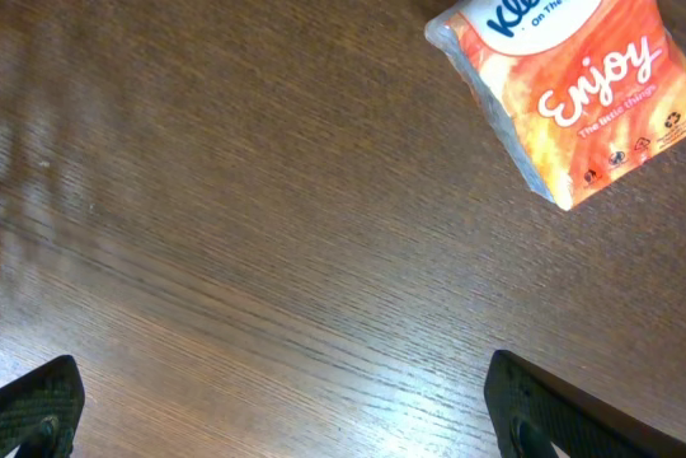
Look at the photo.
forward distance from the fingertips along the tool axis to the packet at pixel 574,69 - 54mm
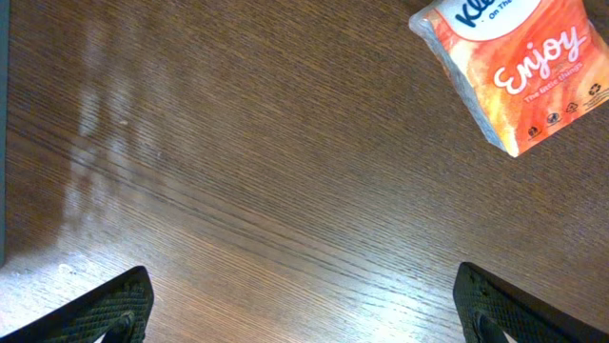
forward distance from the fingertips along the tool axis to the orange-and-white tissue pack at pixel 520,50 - 54mm
